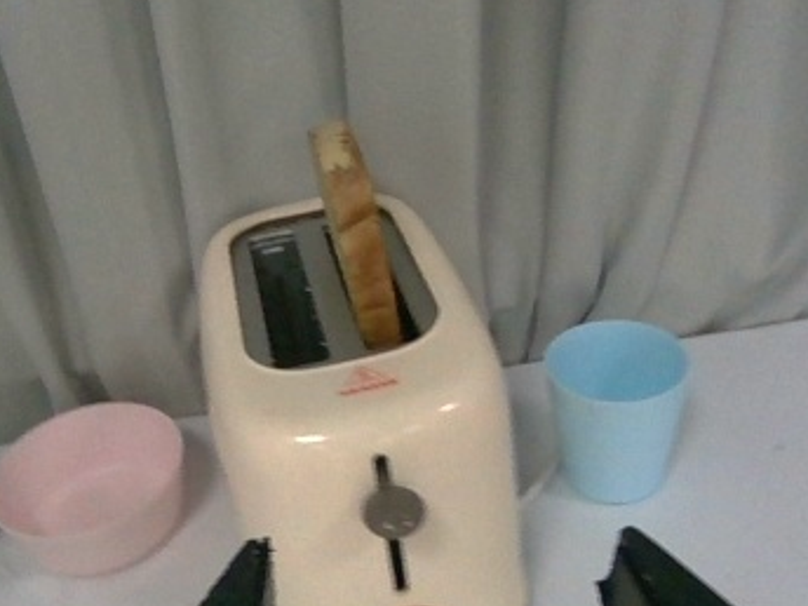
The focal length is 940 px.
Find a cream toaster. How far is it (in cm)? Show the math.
Location: (365, 459)
Endpoints: (224, 469), (507, 404)
Apparent size = √((507 − 224)² + (469 − 404)²) = 290 px
Actual size ≈ 12.1 cm
Depth = focal length × actual size / apparent size = 940 × 12.1 / 290 = 39.2 cm
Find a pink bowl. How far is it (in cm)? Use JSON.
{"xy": [83, 489], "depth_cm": 58.9}
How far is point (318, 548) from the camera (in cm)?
38.7
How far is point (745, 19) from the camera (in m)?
0.467
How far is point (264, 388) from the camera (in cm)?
39.7
